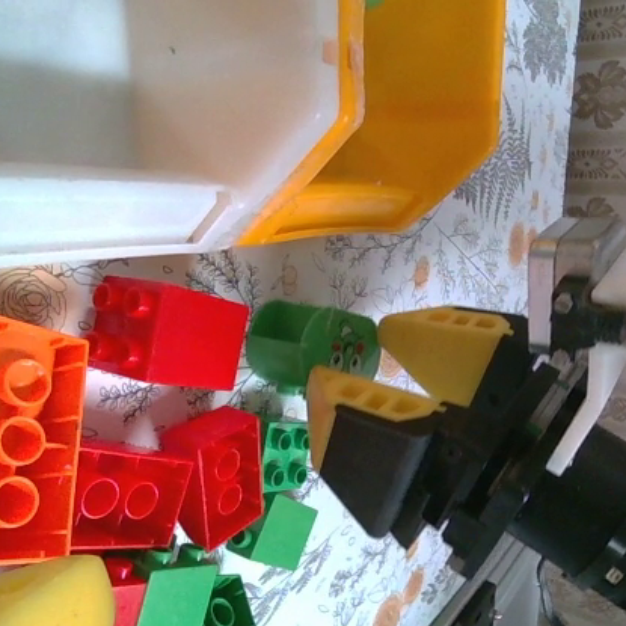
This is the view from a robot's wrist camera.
<question>Should the TCP slide left or right to align with the large orange brick?</question>
<answer>Left, as far as I can tell.</answer>
<question>How far in the gripper's pointing direction does the large orange brick lie beyond the fingertips?</question>
<answer>It's 2.3 inches.</answer>
